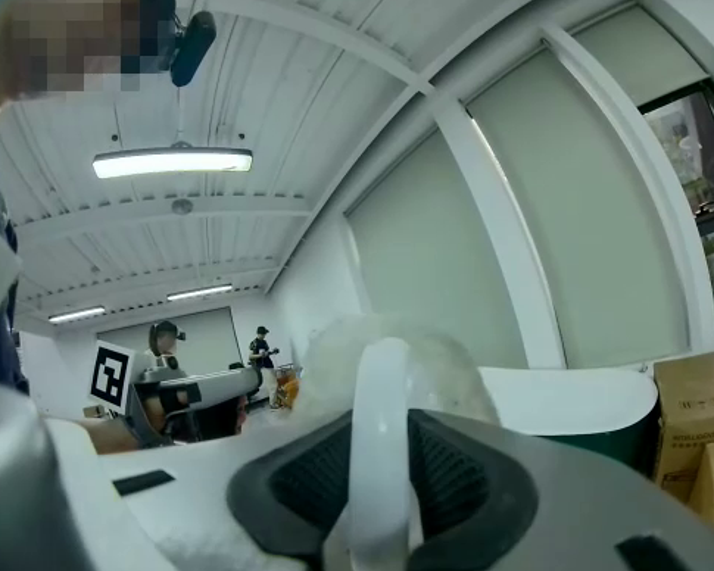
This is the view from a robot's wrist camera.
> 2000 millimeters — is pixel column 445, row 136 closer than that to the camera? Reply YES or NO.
YES
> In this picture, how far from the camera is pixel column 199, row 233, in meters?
About 2.584 meters
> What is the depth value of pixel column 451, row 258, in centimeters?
About 162.4 centimeters
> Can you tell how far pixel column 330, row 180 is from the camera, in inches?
About 89.5 inches
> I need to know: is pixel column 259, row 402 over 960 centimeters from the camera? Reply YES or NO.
NO
